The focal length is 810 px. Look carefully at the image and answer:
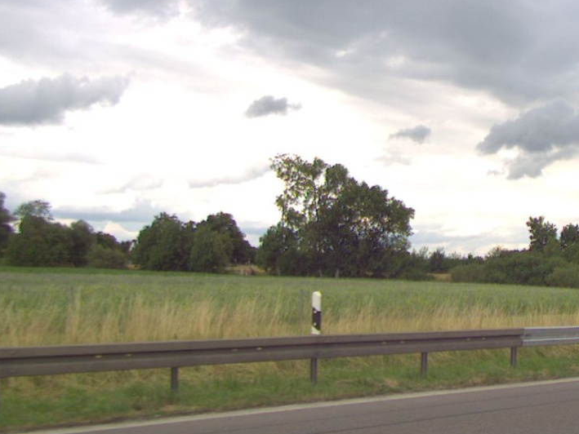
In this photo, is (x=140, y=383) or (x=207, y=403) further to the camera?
(x=140, y=383)

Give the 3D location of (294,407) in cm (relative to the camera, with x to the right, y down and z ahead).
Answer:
(7, 213, 940)

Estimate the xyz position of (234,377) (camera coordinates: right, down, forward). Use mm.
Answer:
(-740, 2153, 11429)

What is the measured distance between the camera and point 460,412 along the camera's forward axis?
918 centimetres

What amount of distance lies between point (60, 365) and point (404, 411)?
12.4 ft

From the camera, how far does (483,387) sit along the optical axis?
36.5ft

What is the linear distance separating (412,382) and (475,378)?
1131mm

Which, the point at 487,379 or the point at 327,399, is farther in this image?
the point at 487,379

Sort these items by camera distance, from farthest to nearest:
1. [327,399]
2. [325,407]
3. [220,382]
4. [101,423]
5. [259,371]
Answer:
[259,371] > [220,382] > [327,399] > [325,407] > [101,423]

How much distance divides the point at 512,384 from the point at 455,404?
2168mm

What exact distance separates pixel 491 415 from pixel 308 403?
225 cm

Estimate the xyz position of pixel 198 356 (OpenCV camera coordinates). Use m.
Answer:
(-1.06, 1.60, 9.85)

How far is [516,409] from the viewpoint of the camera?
9.20m

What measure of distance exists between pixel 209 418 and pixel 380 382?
3202 millimetres

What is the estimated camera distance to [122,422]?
868cm

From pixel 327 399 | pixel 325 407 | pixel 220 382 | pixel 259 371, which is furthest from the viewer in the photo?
pixel 259 371

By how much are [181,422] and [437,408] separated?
2942 mm

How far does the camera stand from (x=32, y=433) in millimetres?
8101

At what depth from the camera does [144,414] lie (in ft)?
29.5

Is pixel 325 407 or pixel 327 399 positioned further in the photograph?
pixel 327 399

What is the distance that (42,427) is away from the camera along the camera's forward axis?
8376 millimetres

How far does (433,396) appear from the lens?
10198mm

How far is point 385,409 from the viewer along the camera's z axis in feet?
30.5
